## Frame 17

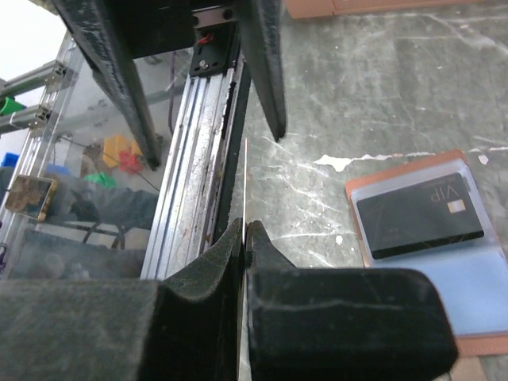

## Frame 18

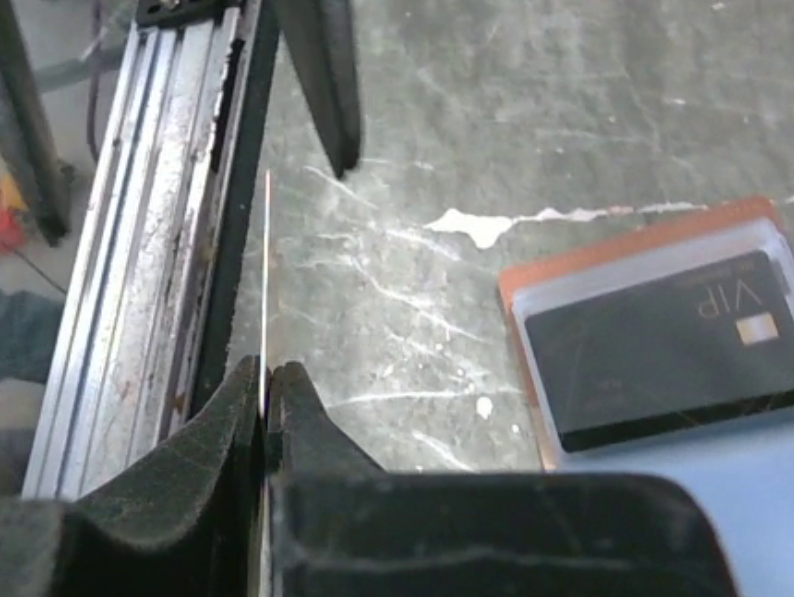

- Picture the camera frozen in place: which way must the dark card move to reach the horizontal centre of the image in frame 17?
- Left
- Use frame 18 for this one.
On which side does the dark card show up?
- Right
